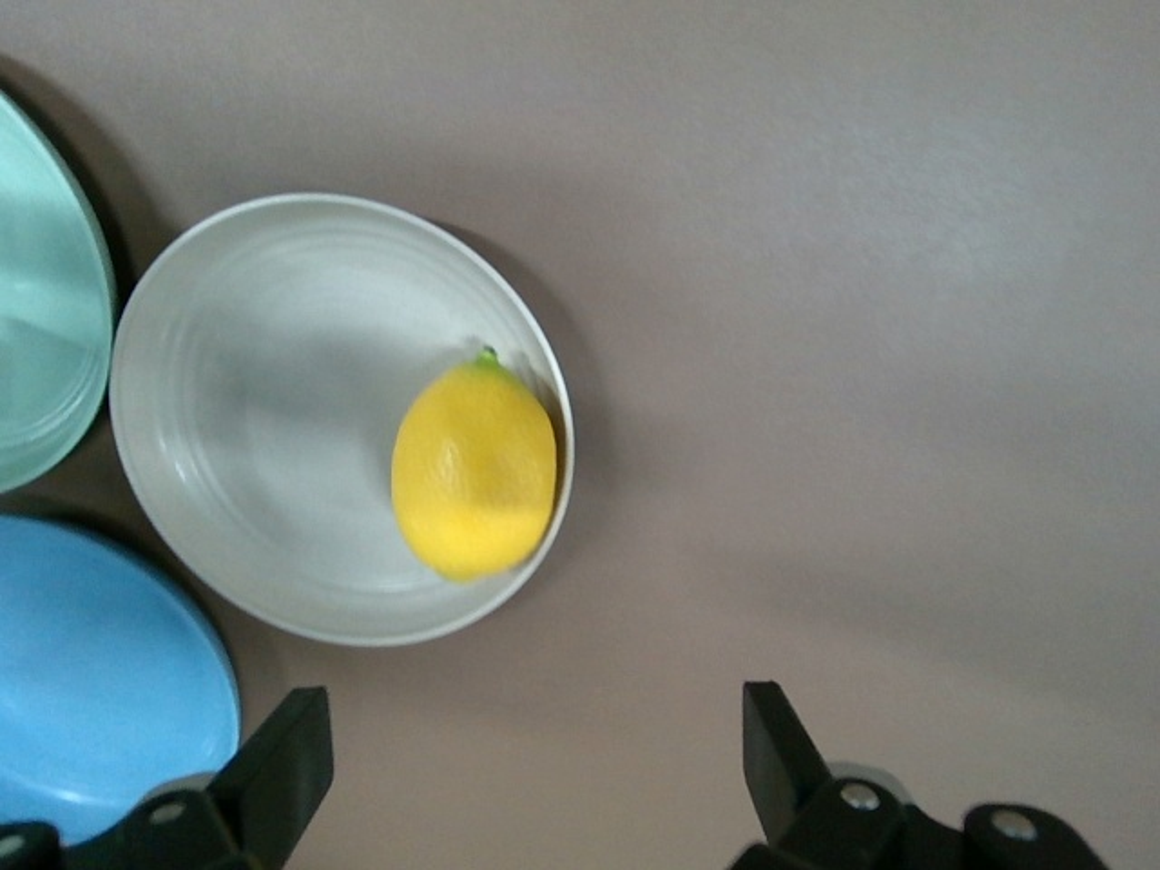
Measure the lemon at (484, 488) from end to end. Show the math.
Physical size ~ 7.4 cm
Edges: (417, 398), (532, 552)
Size in the image = sqrt((532 - 417)**2 + (552 - 398)**2) = 192 px
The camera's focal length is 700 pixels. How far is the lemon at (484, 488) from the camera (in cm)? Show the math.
Depth = focal length * physical size / size in the image = 700 * 7.4 / 192 = 27.0 cm
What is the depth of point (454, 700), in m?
0.363
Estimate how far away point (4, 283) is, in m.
0.297
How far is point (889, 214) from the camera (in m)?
0.275
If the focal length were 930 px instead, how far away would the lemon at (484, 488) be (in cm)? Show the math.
Depth = focal length * physical size / size in the image = 930 * 7.4 / 192 = 35.8 cm
